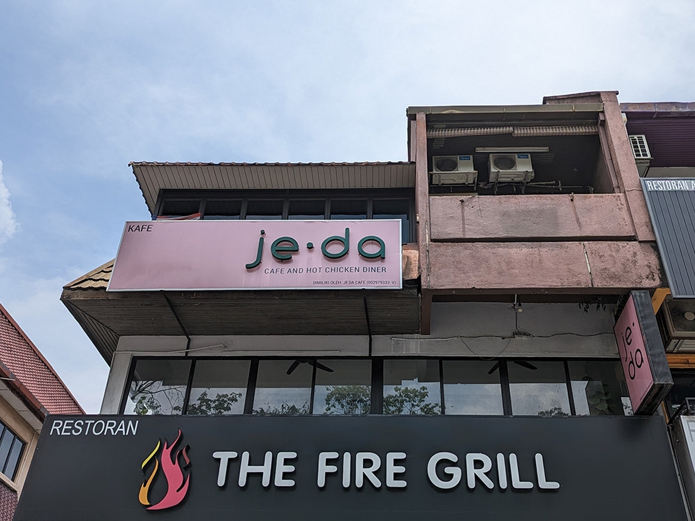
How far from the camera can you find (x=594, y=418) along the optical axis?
8840 millimetres

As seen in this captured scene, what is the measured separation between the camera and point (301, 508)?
8.24 m

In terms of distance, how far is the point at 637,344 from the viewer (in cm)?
895

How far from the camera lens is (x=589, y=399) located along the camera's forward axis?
9.88 m

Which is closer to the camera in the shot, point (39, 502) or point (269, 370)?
point (39, 502)

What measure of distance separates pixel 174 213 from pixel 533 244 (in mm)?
6971

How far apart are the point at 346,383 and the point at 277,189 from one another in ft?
13.8

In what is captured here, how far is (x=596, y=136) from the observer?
1156 centimetres

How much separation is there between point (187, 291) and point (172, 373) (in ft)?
6.02

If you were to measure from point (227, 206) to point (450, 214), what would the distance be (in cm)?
455

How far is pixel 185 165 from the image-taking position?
11550mm

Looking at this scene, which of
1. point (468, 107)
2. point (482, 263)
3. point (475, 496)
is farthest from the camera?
point (468, 107)

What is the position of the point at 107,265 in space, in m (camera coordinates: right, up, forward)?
(-4.13, -0.08, 10.32)

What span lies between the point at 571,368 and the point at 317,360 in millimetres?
4345

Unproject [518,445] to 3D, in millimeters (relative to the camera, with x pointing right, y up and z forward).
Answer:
(2459, -2666, 8661)

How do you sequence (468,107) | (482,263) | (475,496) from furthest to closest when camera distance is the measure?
(468,107)
(482,263)
(475,496)

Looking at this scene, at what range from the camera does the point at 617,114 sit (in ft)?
37.3

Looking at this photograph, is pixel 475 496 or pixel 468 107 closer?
pixel 475 496

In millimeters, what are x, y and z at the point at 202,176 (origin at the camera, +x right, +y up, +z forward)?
(-2846, 1660, 11816)

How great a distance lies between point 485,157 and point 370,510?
7276 millimetres

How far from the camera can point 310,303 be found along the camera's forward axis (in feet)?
32.2

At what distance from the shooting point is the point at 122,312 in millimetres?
10153
